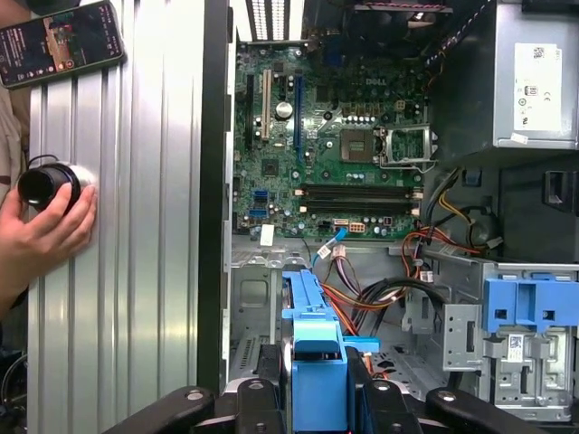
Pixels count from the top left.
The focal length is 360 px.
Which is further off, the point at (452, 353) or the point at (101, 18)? Farther: the point at (101, 18)
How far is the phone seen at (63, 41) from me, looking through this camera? About 18.0 inches from the camera.
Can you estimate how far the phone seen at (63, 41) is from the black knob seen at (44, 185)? My estimate is 7.6 inches.
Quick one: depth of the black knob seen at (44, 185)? Estimated at 16.6 inches.
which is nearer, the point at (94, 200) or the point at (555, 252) the point at (555, 252)
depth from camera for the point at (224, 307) Depth: 12.1 inches.
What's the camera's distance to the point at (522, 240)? Roughly 16.3 inches.
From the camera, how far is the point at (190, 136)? The camera is 18.6 inches from the point at (190, 136).
